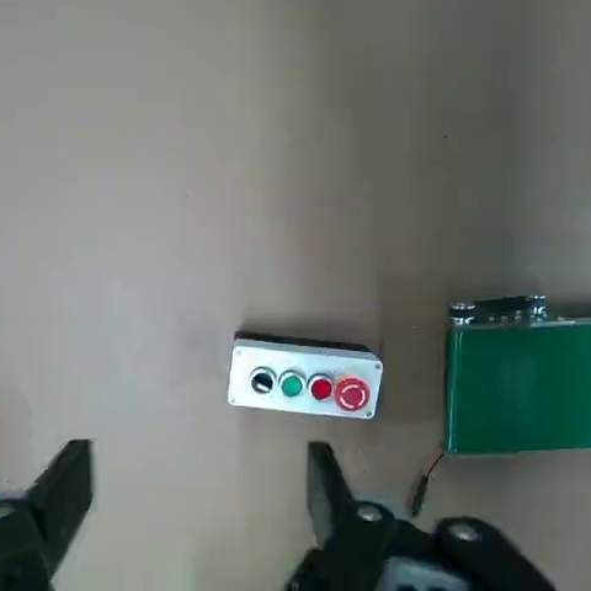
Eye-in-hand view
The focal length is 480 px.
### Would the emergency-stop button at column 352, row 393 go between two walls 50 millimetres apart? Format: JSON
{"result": true}

